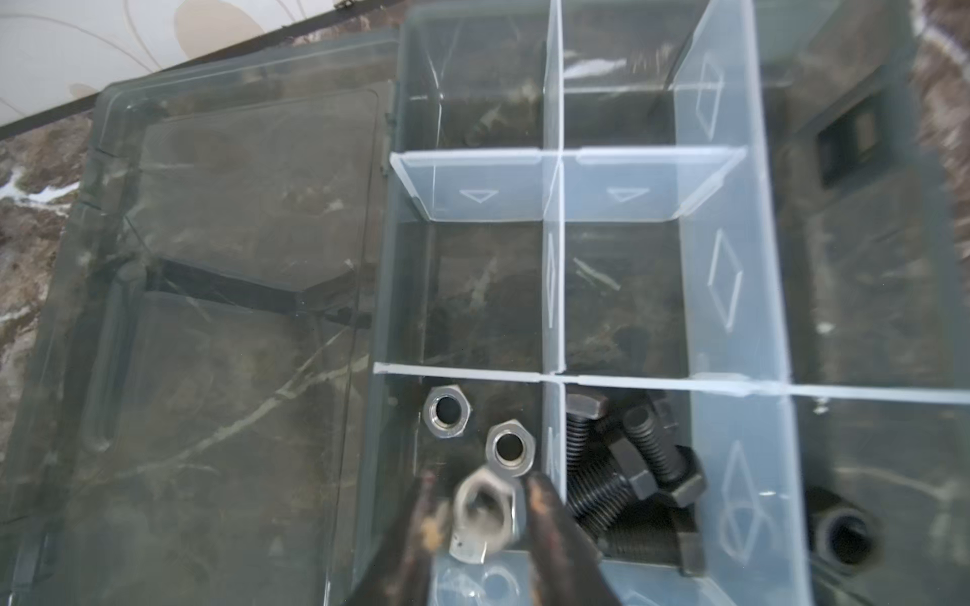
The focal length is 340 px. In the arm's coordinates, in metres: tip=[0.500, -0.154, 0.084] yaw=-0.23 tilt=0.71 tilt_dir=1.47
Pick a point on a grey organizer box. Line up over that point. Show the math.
Grey organizer box: at (735, 294)
Going straight down, the gripper lands at: (495, 452)
Error right in the picture ≈ 0.087 m
Error up in the picture ≈ 0.056 m
Picture right, in the arm's axes = (cos(yaw), sin(yaw)) = (cos(-0.23), sin(-0.23)) = (0.974, -0.228)
Picture up, in the arm's axes = (-sin(yaw), cos(yaw)) = (0.228, 0.974)
Move = error right × picture right + error up × picture up = 0.087 × (0.974, -0.228) + 0.056 × (0.228, 0.974) = (0.098, 0.035) m
Target = tip + move = (0.500, -0.154) + (0.098, 0.035) = (0.598, -0.119) m
Distance to move = √(0.098² + 0.035²) = 0.104 m
Lined up to begin with (within 0.02 m)? 0.104 ≥ 0.02, so no
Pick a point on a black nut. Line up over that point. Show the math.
Black nut: at (841, 534)
Going straight down, the gripper lands at: (495, 452)
Error right in the picture ≈ 0.132 m
Error up in the picture ≈ -0.025 m
Picture right, in the arm's axes = (cos(yaw), sin(yaw)) = (cos(-0.23), sin(-0.23)) = (0.974, -0.228)
Picture up, in the arm's axes = (-sin(yaw), cos(yaw)) = (0.228, 0.974)
Move = error right × picture right + error up × picture up = 0.132 × (0.974, -0.228) + (-0.025) × (0.228, 0.974) = (0.123, -0.054) m
Target = tip + move = (0.500, -0.154) + (0.123, -0.054) = (0.623, -0.208) m
Distance to move = √(0.123² + (-0.054)²) = 0.134 m
Lined up to begin with (within 0.02 m)? 0.134 ≥ 0.02, so no
